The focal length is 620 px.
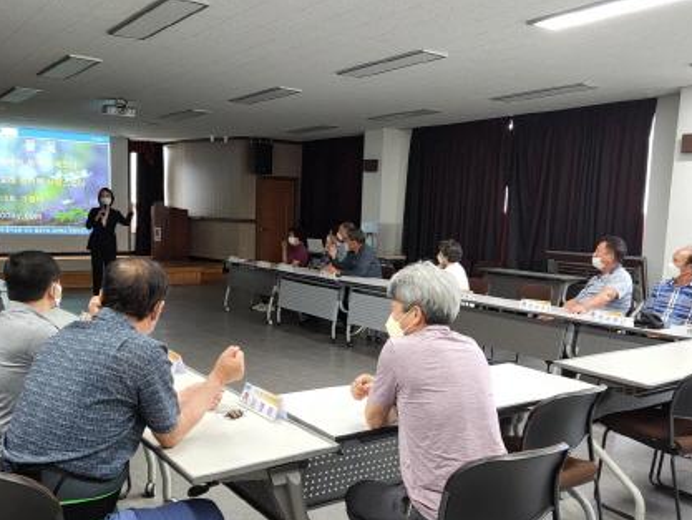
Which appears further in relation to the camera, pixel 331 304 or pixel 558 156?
pixel 558 156

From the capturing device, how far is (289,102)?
771 centimetres

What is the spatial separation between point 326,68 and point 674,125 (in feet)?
13.2

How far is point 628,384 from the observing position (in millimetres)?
2742

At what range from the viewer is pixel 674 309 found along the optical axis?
4.38m

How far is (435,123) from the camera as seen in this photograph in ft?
31.1

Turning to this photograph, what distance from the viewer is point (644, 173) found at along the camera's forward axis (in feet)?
24.2

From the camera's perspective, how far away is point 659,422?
2949 millimetres

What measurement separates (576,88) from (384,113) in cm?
269

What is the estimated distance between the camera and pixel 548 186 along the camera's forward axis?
8.38 meters

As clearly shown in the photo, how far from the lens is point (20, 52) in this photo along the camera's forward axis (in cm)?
545

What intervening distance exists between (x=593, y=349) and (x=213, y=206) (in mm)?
9705

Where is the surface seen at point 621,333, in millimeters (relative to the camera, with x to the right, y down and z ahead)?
(1819, 486, 4159)

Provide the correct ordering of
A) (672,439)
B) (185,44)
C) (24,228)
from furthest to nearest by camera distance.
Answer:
1. (24,228)
2. (185,44)
3. (672,439)

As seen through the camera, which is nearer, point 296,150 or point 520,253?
point 520,253

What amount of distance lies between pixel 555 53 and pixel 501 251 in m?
4.15

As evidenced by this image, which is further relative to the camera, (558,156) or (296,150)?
(296,150)

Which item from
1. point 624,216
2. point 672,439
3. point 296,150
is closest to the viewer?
point 672,439

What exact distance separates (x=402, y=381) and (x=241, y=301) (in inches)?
293

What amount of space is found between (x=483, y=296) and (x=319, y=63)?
2544mm

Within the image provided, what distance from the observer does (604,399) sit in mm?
3077

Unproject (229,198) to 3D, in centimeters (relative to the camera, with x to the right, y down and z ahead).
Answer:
(-232, -122, 1232)

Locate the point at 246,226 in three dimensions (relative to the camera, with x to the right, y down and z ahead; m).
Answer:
(-1.97, -0.65, 12.23)
